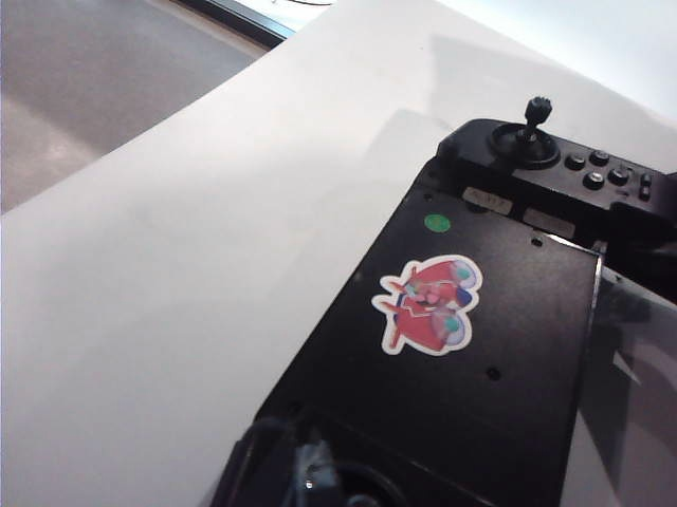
depth to the remote control at (476, 348) = 0.153 metres.
nearer to lens (the red cartoon sticker at (428, 306) / pixel (615, 397)) = The red cartoon sticker at (428, 306).
range the red cartoon sticker at (428, 306) to the remote control at (476, 348) = 0.020 metres.
depth to pixel (36, 457) = 0.134 metres.
sensor-to-pixel (330, 39) distance = 0.328 metres.
estimated depth of pixel (474, 335) = 0.157 metres.
direct distance pixel (518, 304)–pixel (36, 457) = 0.156 metres.
distance from camera to pixel (518, 304) = 0.168 metres.
